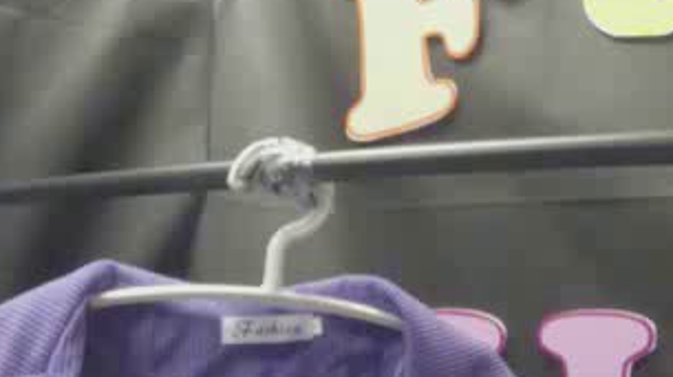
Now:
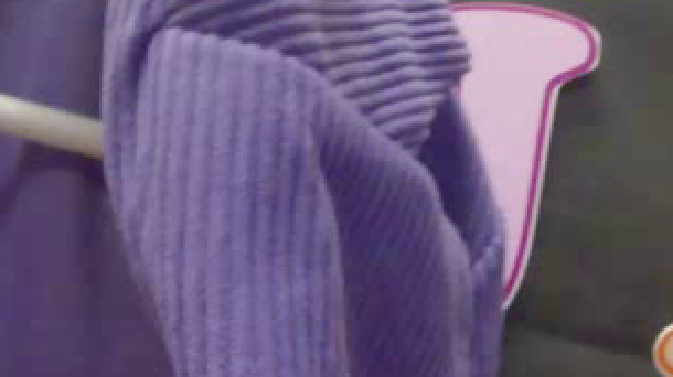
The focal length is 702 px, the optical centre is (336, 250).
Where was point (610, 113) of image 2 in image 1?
[668, 376]
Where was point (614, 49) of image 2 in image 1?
[666, 332]
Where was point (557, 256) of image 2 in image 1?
out of view
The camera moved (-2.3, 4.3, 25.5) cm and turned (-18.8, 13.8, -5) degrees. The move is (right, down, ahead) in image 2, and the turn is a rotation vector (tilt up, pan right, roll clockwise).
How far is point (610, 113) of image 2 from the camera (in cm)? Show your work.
In image 1: (668, 376)
Lens distortion: too large to triangulate
Depth by eye ≈ 42.9 cm
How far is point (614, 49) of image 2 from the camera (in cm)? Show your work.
In image 1: (666, 332)
Lens distortion: too large to triangulate
Depth by eye ≈ 42.5 cm
